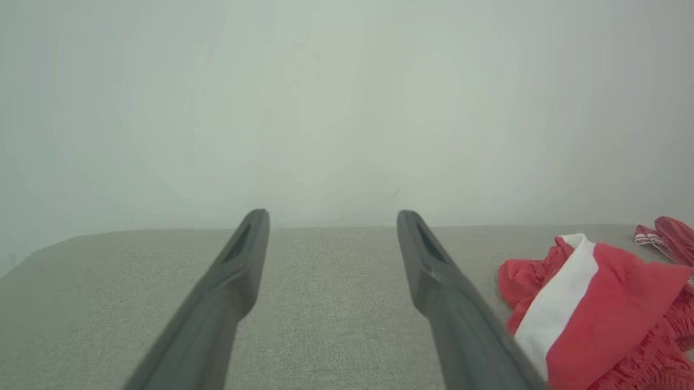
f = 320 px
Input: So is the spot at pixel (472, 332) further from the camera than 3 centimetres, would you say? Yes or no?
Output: Yes.
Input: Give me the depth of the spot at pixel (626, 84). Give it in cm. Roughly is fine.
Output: 69 centimetres.
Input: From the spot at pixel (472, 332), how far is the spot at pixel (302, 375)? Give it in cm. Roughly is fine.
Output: 22 centimetres.
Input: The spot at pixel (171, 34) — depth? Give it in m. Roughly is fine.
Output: 0.50 metres.
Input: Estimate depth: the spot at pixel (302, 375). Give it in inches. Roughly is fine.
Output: 10 inches.
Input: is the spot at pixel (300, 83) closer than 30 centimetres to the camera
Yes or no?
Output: No.
